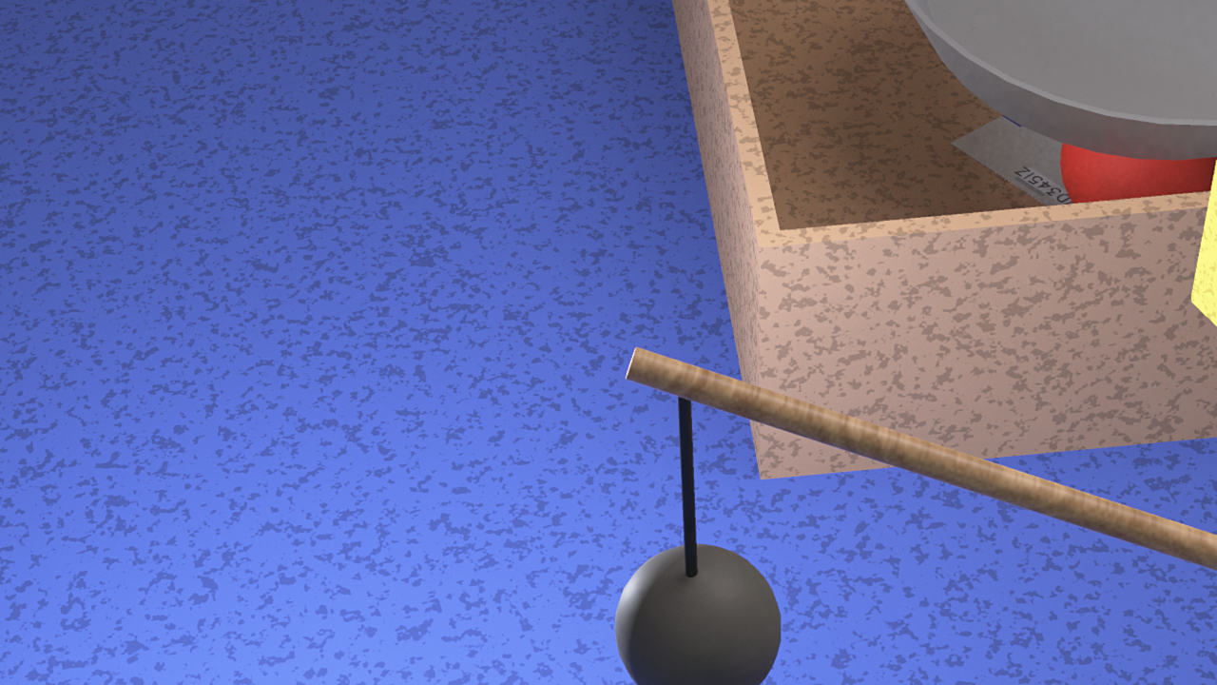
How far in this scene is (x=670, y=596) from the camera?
325mm

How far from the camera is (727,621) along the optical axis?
1.062 feet

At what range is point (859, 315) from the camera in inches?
29.14

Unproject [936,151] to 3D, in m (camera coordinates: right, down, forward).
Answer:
(0.156, -0.091, 0.944)

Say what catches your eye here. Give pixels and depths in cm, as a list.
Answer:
- ball [698, 621]: 32.3 cm

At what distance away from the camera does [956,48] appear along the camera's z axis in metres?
0.803

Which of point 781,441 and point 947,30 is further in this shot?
point 947,30

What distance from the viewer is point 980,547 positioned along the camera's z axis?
76.2 centimetres

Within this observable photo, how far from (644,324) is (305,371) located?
0.486ft

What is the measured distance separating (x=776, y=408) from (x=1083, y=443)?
527 mm

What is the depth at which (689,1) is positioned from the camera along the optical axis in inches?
36.90

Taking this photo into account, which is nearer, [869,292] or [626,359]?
[869,292]

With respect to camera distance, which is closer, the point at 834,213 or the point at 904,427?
the point at 904,427

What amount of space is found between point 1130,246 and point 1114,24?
178 mm

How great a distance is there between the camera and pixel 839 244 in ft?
2.351

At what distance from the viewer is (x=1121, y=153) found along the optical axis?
822mm

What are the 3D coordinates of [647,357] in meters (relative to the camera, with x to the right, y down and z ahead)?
(0.006, 0.002, 0.296)

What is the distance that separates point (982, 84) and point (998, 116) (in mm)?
146
